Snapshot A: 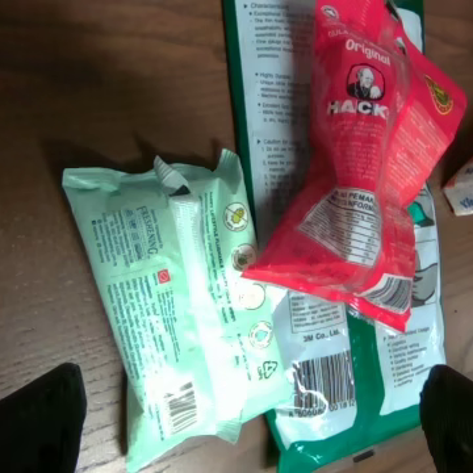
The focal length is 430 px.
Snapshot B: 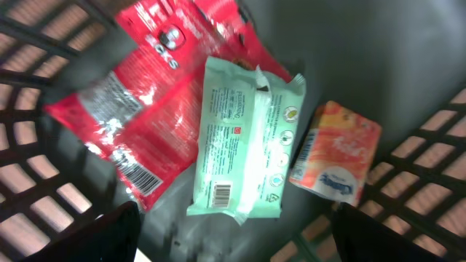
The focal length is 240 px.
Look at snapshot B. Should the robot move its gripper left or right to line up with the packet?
right
